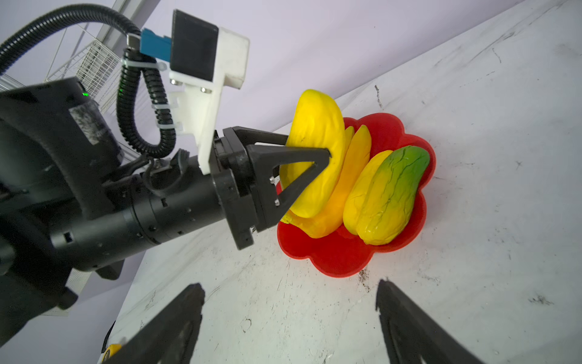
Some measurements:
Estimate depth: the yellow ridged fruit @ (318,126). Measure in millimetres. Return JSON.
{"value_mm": 182}
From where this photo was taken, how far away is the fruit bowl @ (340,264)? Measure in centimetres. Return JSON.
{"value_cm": 26.0}
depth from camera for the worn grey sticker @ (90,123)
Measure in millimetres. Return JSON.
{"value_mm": 120}
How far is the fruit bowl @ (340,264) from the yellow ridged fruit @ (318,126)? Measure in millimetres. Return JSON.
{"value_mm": 171}
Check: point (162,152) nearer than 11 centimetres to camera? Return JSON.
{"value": false}
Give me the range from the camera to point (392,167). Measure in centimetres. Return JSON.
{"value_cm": 23.8}
